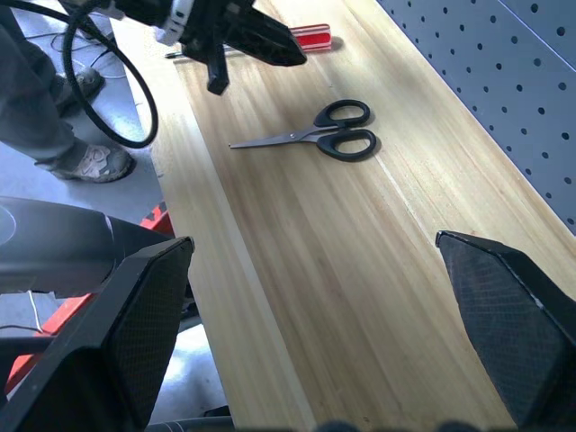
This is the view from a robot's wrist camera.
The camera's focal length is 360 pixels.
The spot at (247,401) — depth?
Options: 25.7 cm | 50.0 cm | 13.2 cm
25.7 cm
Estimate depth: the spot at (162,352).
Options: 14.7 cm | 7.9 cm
7.9 cm
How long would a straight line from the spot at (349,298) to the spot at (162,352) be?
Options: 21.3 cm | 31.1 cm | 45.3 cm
21.3 cm
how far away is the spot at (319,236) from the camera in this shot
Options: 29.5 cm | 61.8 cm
29.5 cm
